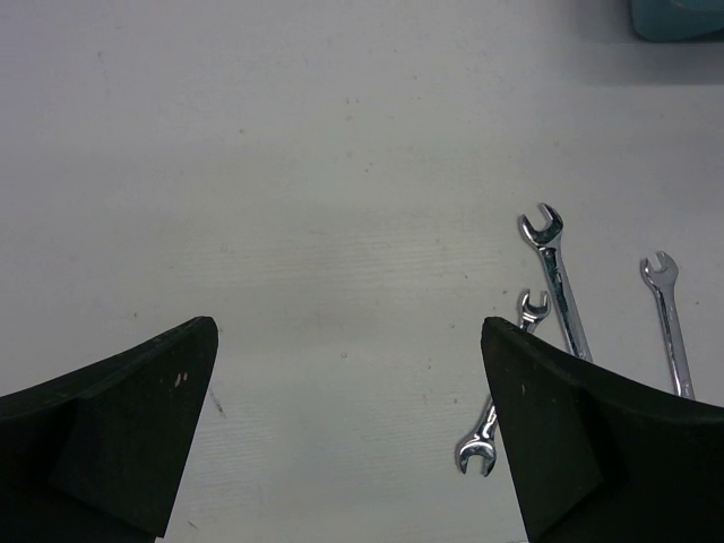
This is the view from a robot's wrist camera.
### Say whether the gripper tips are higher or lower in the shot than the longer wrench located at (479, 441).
higher

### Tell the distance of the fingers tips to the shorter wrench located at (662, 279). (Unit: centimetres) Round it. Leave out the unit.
32

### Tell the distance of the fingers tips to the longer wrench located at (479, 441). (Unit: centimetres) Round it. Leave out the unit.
22

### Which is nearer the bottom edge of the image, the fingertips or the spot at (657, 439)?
the spot at (657, 439)

